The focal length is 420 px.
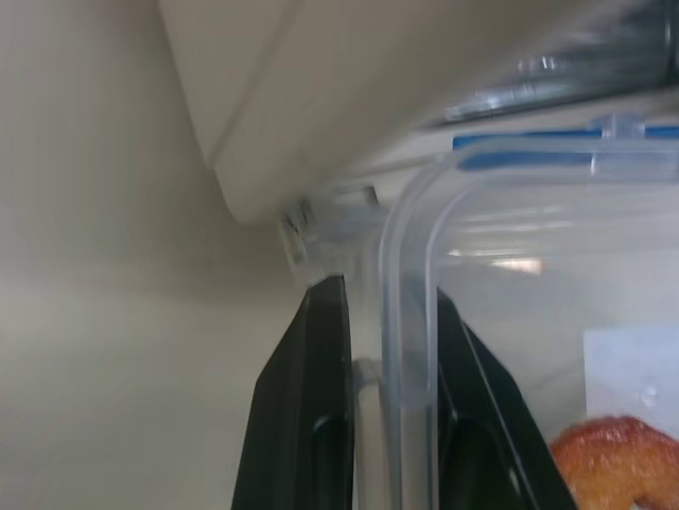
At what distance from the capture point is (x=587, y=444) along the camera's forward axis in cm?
13.1

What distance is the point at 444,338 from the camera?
7.1 centimetres

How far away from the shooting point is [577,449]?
0.428ft

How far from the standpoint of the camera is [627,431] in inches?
5.23

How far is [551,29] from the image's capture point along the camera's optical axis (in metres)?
0.06

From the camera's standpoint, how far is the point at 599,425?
134 mm

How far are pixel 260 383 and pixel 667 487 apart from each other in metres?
0.14

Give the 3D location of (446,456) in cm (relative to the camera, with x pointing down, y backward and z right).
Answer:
(3.1, -6.5, 1.7)

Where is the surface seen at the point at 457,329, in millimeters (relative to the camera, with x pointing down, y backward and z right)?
(13, -73, 21)

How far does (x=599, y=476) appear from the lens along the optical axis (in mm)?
129

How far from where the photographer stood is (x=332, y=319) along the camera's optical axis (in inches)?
2.90

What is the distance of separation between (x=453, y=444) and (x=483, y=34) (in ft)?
0.20

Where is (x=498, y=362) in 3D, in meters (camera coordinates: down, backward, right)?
(0.018, -0.069, 0.026)

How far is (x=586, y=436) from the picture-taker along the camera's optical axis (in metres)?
0.13
